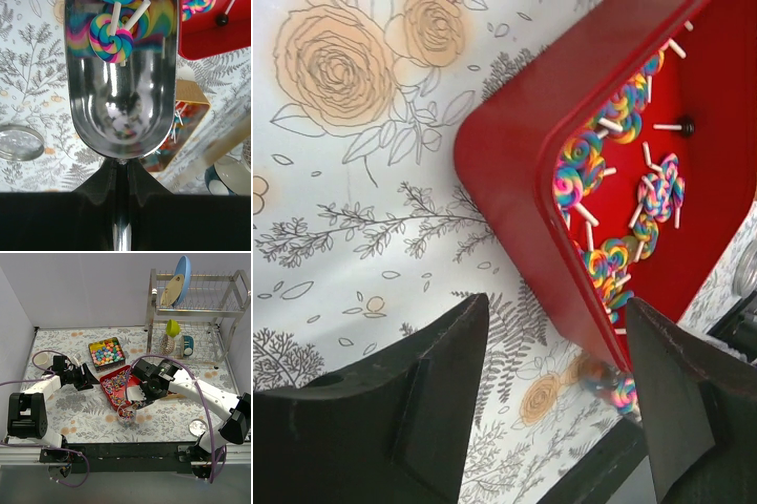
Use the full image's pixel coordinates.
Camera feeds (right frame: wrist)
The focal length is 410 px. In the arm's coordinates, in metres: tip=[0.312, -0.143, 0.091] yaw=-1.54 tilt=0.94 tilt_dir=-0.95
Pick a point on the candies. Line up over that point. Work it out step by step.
Candies: pixel (657, 194)
Spot straight below the gripper: (441, 252)
Offset right in the picture ~ 0.167 m
Offset up in the picture ~ -0.001 m
Picture right, in the arm's axes = (cos(yaw), sin(yaw)) = (cos(-1.54), sin(-1.54)) = (0.031, -1.000)
Picture up, in the arm's axes = (-sin(yaw), cos(yaw)) = (1.000, 0.031)
Move = offset right * picture right + offset up * picture up = 0.167 * (0.031, -1.000) + (-0.001) * (1.000, 0.031) = (0.004, -0.167) m
Goal = tip + move = (0.312, -0.143) + (0.004, -0.167) = (0.316, -0.310) m
Distance to move = sqrt(0.004**2 + (-0.167)**2) = 0.167 m
Lined up to begin with (within 0.02 m)? 0.167 >= 0.02, so no
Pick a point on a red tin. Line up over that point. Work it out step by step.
Red tin: pixel (515, 136)
Spot straight below the gripper: (441, 252)
Offset right in the picture ~ 0.013 m
Offset up in the picture ~ 0.056 m
Picture right, in the arm's axes = (cos(yaw), sin(yaw)) = (cos(-1.54), sin(-1.54)) = (0.031, -1.000)
Picture up, in the arm's axes = (-sin(yaw), cos(yaw)) = (1.000, 0.031)
Move = offset right * picture right + offset up * picture up = 0.013 * (0.031, -1.000) + 0.056 * (1.000, 0.031) = (0.056, -0.011) m
Goal = tip + move = (0.312, -0.143) + (0.056, -0.011) = (0.368, -0.154) m
Distance to move = sqrt(0.056**2 + (-0.011)**2) = 0.057 m
Lined up to begin with (within 0.02 m)? 0.057 >= 0.02, so no
